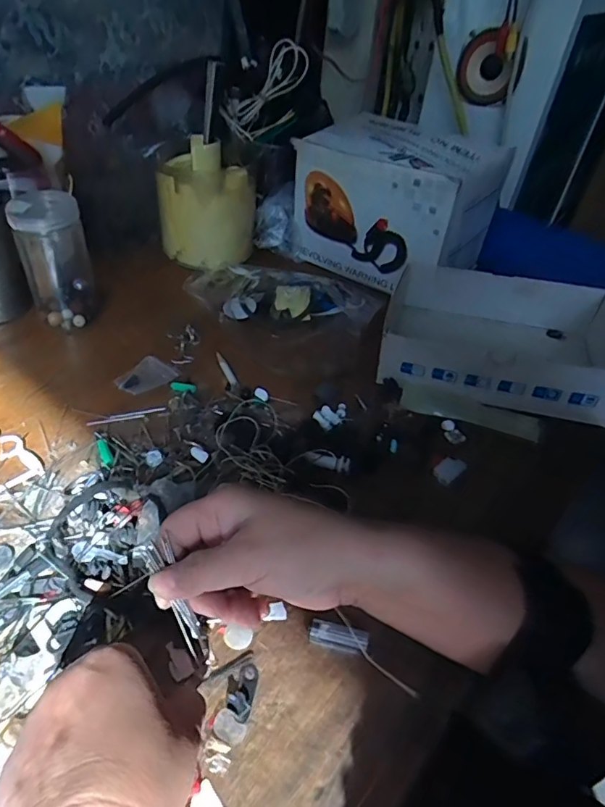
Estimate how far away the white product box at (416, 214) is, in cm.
59.6
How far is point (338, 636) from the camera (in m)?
0.28
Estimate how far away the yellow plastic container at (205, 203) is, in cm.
63.1
